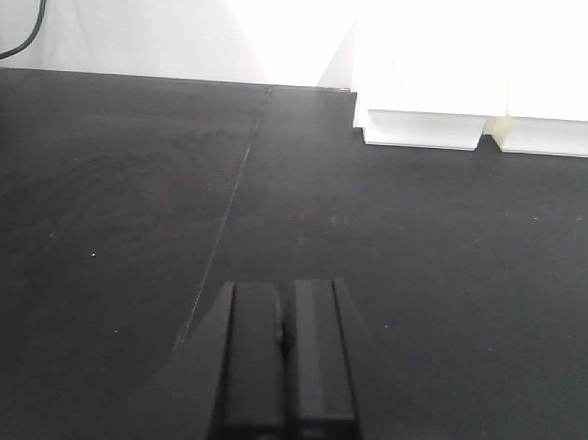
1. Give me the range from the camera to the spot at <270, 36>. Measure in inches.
27.4in, roughly.
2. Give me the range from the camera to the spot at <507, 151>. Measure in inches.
21.5in, roughly.
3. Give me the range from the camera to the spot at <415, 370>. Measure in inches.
11.4in, roughly.
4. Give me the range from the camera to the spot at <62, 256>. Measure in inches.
14.1in, roughly.
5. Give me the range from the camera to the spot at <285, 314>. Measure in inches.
4.0in, roughly.
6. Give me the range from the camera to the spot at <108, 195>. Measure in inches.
17.1in, roughly.
